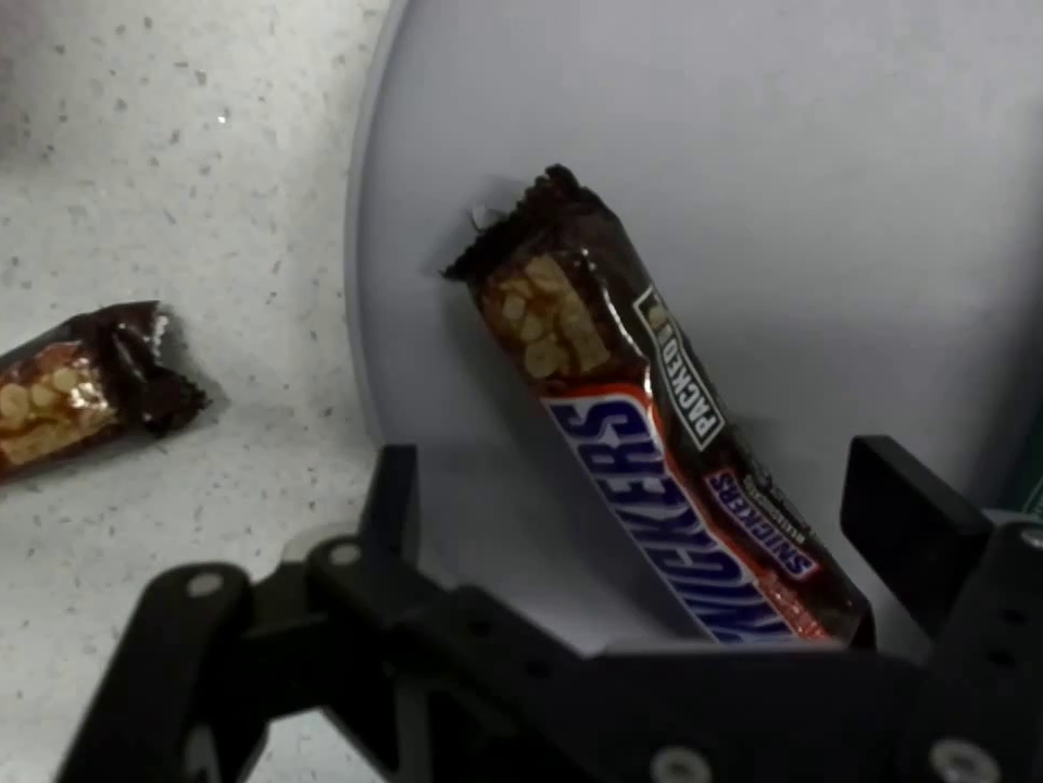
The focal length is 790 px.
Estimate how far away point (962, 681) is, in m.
0.08
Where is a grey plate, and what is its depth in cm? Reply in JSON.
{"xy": [850, 156], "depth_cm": 16.6}
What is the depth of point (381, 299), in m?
0.17
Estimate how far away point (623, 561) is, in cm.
19.5
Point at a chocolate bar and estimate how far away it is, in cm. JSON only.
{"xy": [550, 270], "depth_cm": 15.6}
